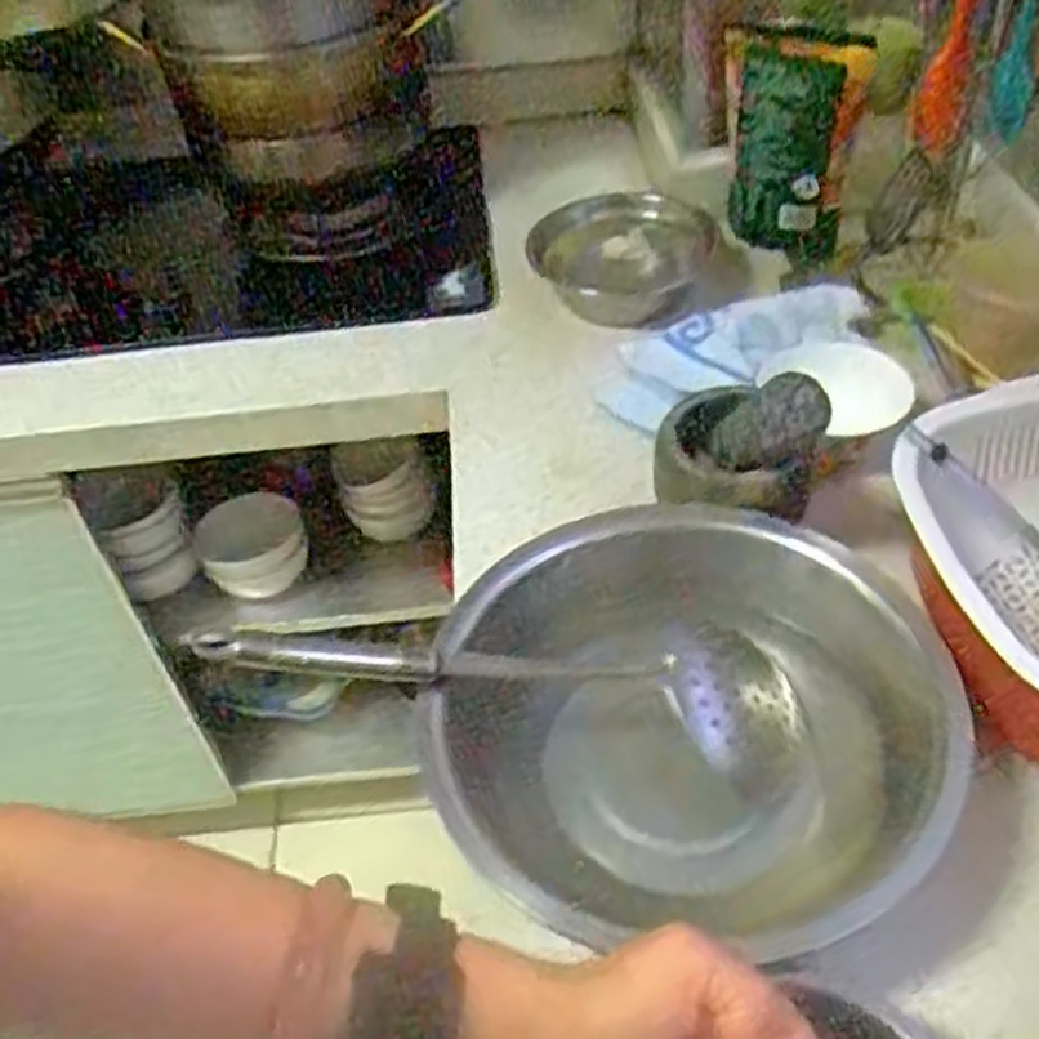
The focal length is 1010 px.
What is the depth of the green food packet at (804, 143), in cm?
91.8
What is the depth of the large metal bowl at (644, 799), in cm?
57.3
